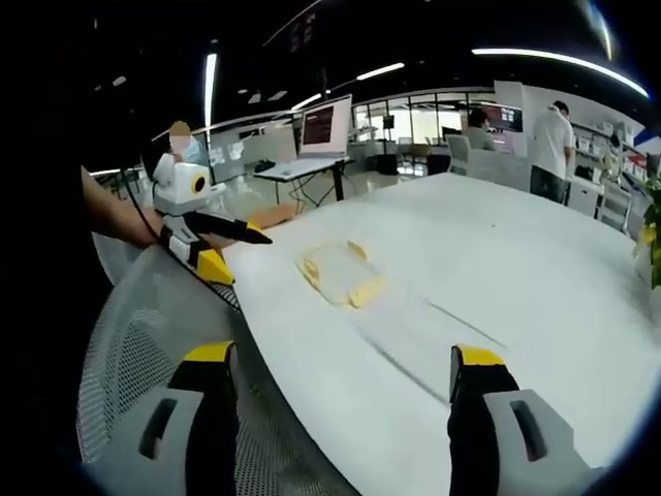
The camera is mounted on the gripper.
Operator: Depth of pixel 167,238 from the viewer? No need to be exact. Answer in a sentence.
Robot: Pixel 167,238 has a depth from the camera of 210 mm.
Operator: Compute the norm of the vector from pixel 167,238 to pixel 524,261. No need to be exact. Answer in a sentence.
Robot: The actual distance between pixel 167,238 and pixel 524,261 is close to 609 mm.
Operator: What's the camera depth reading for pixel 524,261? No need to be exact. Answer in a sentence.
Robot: Pixel 524,261 appears at a camera distance of 334 mm.
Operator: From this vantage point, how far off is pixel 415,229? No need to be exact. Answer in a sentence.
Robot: Pixel 415,229 sits 512 mm from the camera.
